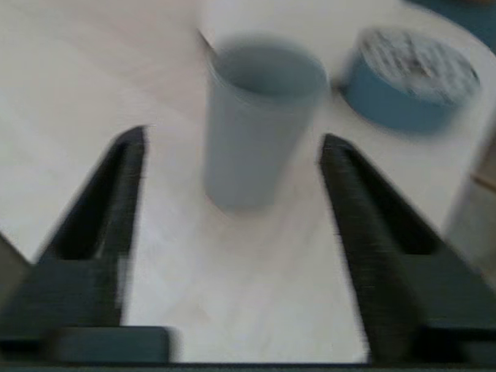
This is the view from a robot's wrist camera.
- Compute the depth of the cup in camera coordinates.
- 25.4 cm from the camera.
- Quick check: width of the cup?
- roughly 7.0 cm
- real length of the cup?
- That's around 13.5 cm.
